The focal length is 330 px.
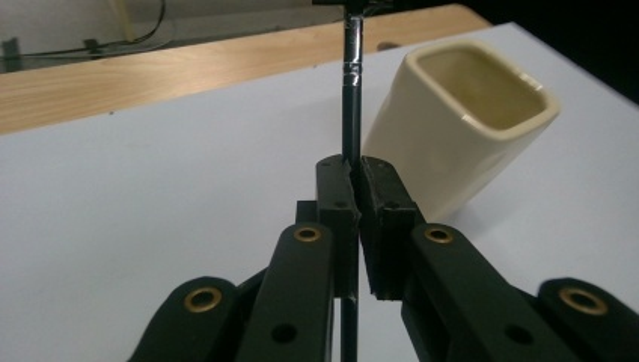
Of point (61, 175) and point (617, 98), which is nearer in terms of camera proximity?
point (61, 175)

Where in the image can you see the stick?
(350, 97)

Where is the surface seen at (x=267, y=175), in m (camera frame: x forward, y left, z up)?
(0.258, 0.041, 0.004)

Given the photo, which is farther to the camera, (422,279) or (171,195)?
(171,195)

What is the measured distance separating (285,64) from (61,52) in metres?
1.42

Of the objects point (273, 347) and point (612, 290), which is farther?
point (612, 290)

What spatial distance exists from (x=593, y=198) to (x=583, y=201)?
0.01 m

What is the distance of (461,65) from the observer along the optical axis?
0.760 feet

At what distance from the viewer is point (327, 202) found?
0.276ft

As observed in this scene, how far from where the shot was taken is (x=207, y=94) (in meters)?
0.30

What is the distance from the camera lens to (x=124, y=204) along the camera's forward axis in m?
0.22

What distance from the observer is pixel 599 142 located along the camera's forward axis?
14.98 inches

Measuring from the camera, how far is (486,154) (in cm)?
17.7

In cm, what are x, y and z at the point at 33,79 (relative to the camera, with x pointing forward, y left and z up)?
(29.4, 25.9, 9.3)

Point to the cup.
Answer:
(460,128)

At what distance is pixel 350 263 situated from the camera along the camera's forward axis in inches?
3.32

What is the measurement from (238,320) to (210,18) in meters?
1.88

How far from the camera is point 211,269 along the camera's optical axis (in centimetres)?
20.7

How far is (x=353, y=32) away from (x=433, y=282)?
8.7 cm
